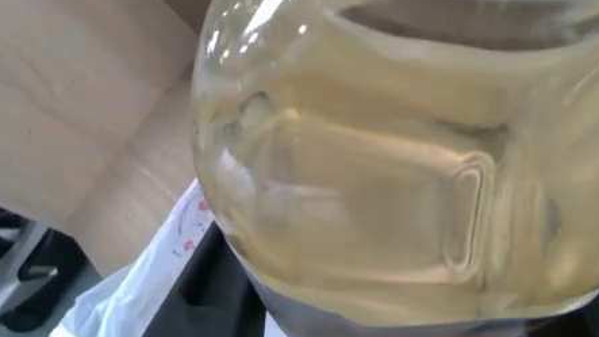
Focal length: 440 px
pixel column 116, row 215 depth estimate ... 0.601 m
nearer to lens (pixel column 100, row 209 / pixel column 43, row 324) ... Pixel column 100, row 209
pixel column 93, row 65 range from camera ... 0.610 m
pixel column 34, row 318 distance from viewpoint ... 1.616 m
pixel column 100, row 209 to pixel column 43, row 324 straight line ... 1.275 m
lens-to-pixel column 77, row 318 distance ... 0.362 m
